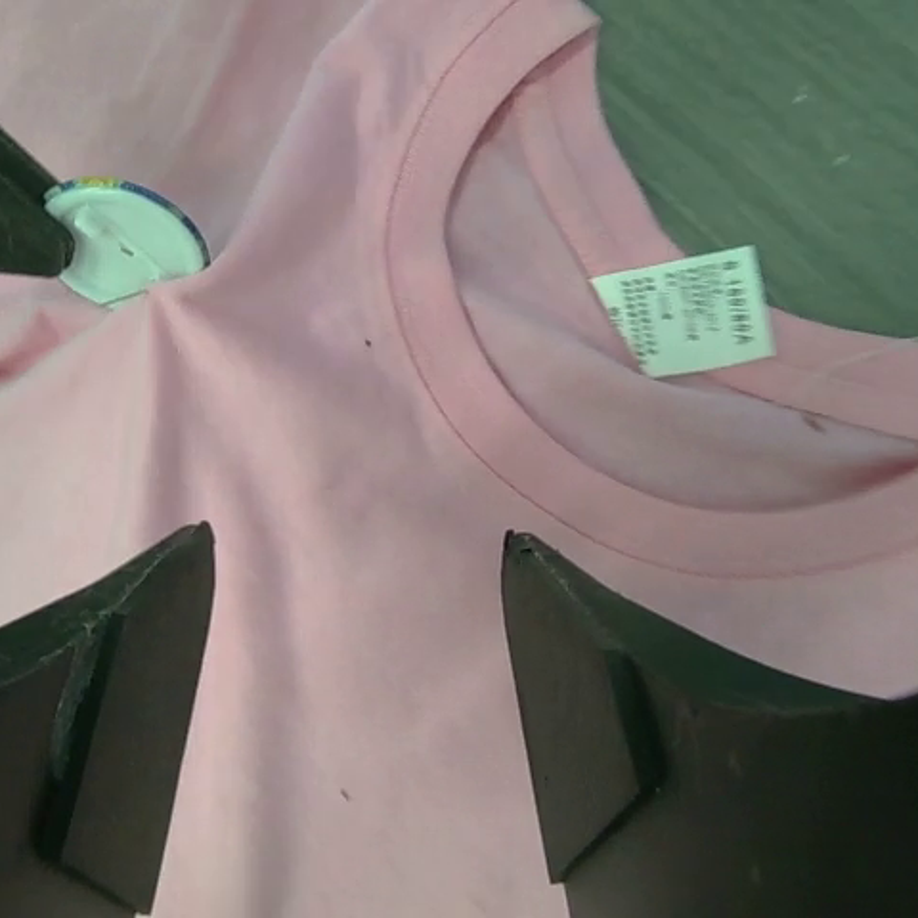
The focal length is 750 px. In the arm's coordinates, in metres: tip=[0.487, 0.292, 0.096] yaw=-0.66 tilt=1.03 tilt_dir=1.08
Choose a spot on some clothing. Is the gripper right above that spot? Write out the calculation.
Clothing: pixel (391, 383)
Where the gripper would land: (421, 552)
Offset right in the image ≈ -0.008 m
Offset up in the image ≈ 0.049 m
Image right, in the arm's axes = (cos(yaw), sin(yaw)) = (cos(-0.66), sin(-0.66)) = (0.790, -0.613)
Image up, in the arm's axes = (-sin(yaw), cos(yaw)) = (0.613, 0.790)
Move = offset right × image right + offset up × image up = -0.008 × (0.790, -0.613) + 0.049 × (0.613, 0.790) = (0.024, 0.044) m
Goal = tip + move = (0.487, 0.292) + (0.024, 0.044) = (0.511, 0.336) m
Distance to move = √(0.024² + 0.044²) = 0.050 m
Lined up (within 0.02 m)? 0.050 ≥ 0.02, so no
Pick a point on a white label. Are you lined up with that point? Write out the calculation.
White label: pixel (689, 314)
Where the gripper would land: (421, 552)
Offset right in the image ≈ 0.074 m
Offset up in the image ≈ 0.063 m
Image right, in the arm's axes = (cos(yaw), sin(yaw)) = (cos(-0.66), sin(-0.66)) = (0.790, -0.613)
Image up, in the arm's axes = (-sin(yaw), cos(yaw)) = (0.613, 0.790)
Move = offset right × image right + offset up × image up = 0.074 × (0.790, -0.613) + 0.063 × (0.613, 0.790) = (0.097, 0.004) m
Goal = tip + move = (0.487, 0.292) + (0.097, 0.004) = (0.584, 0.296) m
Distance to move = √(0.097² + 0.004²) = 0.097 m
Lined up (within 0.02 m)? 0.097 ≥ 0.02, so no
